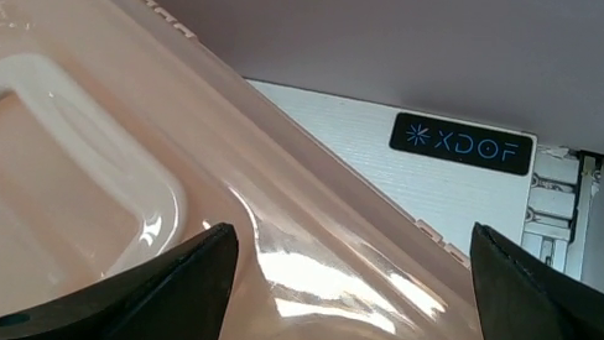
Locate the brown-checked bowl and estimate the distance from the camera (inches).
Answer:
Not in view
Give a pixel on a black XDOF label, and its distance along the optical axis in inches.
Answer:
column 462, row 142, 15.1 in
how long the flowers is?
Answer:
No flowers visible
